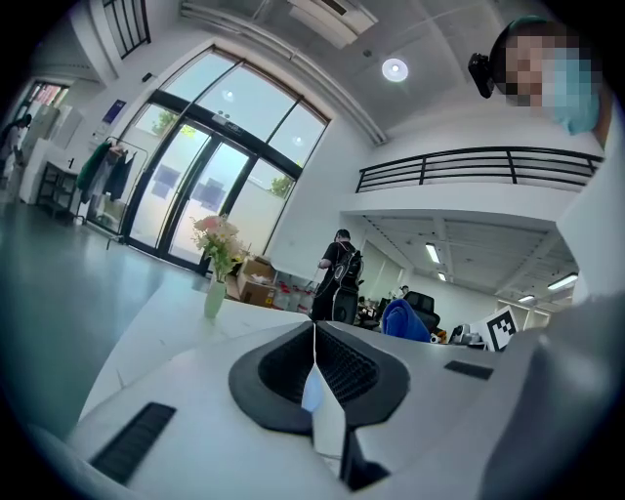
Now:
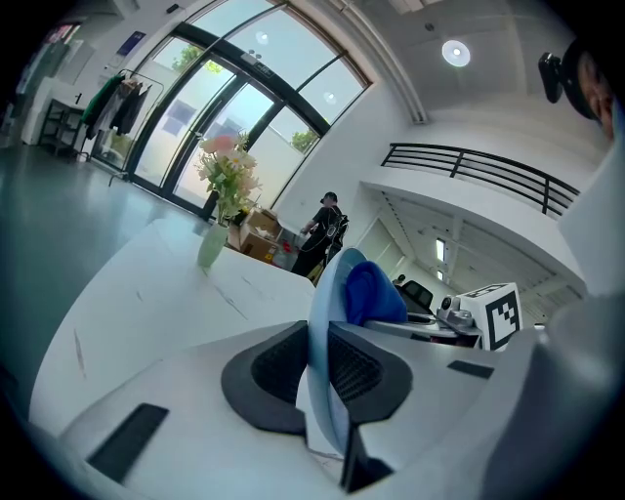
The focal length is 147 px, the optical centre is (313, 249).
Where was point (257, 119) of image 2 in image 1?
[236, 174]
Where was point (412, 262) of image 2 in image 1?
[412, 272]
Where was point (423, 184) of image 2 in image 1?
[397, 198]
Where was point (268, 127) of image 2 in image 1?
[247, 180]
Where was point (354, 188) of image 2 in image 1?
[337, 219]
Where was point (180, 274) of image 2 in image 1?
[192, 326]
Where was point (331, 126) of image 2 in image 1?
[303, 168]
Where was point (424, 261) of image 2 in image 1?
[422, 267]
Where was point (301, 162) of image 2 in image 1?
[283, 206]
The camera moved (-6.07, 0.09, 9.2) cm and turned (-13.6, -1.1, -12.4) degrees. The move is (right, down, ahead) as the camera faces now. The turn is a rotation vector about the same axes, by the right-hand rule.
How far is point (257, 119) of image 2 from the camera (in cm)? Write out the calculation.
Same point in image 1: (236, 174)
Lens distortion: too large to triangulate
Depth ≈ 186.9 cm
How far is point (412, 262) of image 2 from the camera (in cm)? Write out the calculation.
Same point in image 1: (412, 272)
Lens distortion: too large to triangulate
Depth ≈ 524.0 cm
